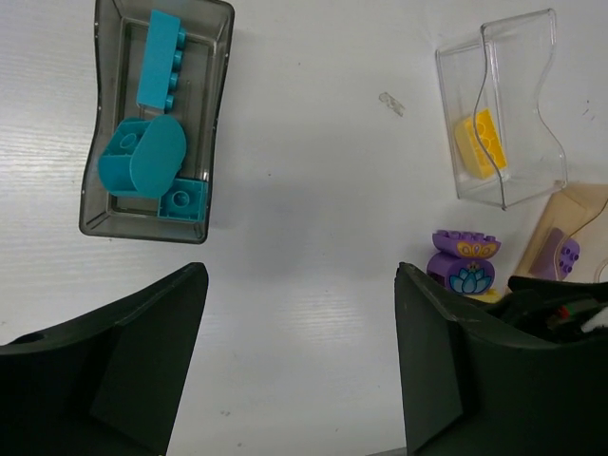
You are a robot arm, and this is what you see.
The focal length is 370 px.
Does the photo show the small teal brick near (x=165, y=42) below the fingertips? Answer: no
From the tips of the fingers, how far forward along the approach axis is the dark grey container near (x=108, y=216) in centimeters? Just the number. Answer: 10.3
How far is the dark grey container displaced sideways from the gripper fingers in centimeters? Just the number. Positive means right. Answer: -14.2
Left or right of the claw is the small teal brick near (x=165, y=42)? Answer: left
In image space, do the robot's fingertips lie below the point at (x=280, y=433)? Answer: no
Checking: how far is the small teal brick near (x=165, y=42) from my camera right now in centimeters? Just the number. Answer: 25.6
